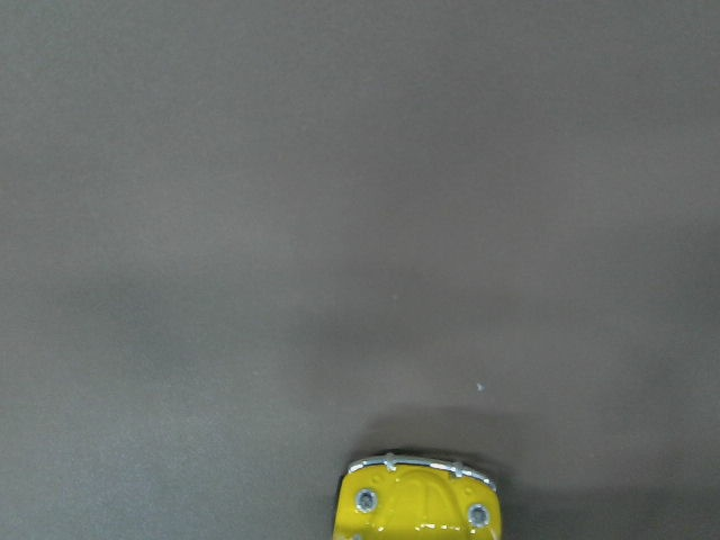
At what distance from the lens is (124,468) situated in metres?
0.165

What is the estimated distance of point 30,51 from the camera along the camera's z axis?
119 mm

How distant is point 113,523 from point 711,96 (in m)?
0.212

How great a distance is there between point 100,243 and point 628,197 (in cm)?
13.3

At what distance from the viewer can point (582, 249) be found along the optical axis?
0.131 meters

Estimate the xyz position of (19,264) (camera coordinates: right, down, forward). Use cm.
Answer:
(-9.1, -0.2, 14.0)

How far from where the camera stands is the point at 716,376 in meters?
0.143

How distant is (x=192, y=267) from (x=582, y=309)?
10.3 cm

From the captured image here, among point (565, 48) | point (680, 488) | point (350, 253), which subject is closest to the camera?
point (565, 48)

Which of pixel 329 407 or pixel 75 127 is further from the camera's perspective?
pixel 329 407

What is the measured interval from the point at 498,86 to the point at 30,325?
140 millimetres

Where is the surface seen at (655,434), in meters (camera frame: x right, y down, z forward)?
(0.086, 0.047, 0.151)

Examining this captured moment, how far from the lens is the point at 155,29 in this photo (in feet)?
0.380

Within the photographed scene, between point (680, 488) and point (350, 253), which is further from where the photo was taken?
point (680, 488)

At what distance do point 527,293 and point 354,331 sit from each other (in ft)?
0.153

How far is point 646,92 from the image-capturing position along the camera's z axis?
116mm

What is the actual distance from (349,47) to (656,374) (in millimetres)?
118

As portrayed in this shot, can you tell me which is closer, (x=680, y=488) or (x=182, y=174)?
(x=182, y=174)

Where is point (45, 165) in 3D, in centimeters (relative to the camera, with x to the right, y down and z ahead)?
(-7.8, -2.6, 12.9)

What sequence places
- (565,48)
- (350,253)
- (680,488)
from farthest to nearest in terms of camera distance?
(680,488)
(350,253)
(565,48)

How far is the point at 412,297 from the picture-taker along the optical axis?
138 mm

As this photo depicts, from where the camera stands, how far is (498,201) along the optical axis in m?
0.127

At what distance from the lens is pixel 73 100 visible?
0.123 metres
